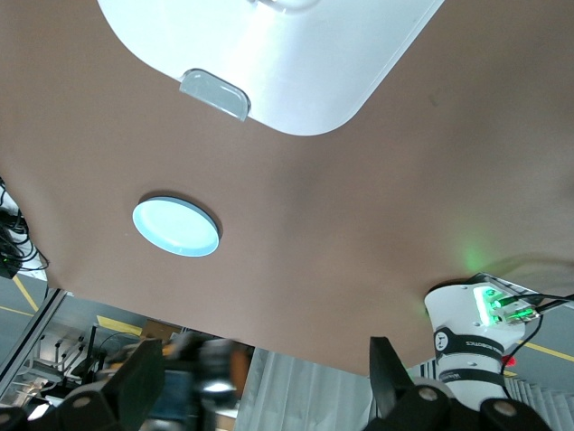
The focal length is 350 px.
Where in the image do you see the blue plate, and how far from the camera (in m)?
(176, 227), 0.772 m

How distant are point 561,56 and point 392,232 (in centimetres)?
36.3

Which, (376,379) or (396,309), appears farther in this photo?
(396,309)

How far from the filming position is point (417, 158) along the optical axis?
52.6cm

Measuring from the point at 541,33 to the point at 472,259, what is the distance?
430mm

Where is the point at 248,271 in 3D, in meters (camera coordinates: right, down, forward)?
(-0.096, 0.138, 0.864)

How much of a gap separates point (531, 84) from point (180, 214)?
62.6cm

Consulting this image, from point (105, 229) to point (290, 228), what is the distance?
457 millimetres

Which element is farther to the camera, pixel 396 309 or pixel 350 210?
pixel 396 309

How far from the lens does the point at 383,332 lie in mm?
998

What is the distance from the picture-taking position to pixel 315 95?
1.021ft

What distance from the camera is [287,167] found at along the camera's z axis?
0.585m

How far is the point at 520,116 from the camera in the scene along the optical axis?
44.8cm

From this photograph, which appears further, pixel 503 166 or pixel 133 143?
pixel 133 143

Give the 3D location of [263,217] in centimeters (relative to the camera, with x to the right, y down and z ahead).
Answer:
(-4.6, 0.4, 69.3)

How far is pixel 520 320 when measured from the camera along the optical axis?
712mm

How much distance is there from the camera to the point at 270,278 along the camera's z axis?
872 millimetres

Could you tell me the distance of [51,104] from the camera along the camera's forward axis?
570 millimetres
